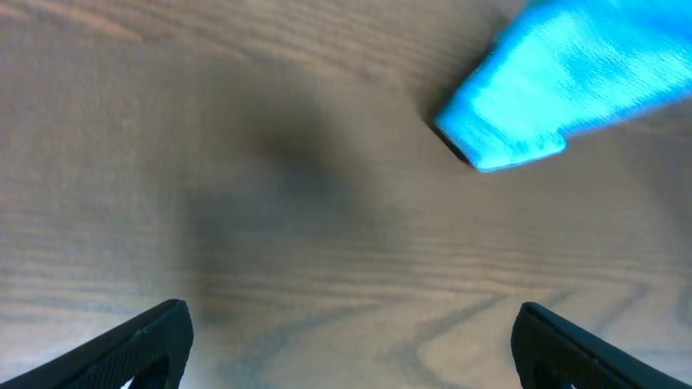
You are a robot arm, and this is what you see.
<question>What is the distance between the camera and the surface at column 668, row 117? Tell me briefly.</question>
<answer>The depth is 18 in.</answer>
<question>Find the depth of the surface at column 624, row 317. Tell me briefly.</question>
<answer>The depth is 13 in.</answer>
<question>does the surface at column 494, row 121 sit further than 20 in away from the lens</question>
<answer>No</answer>
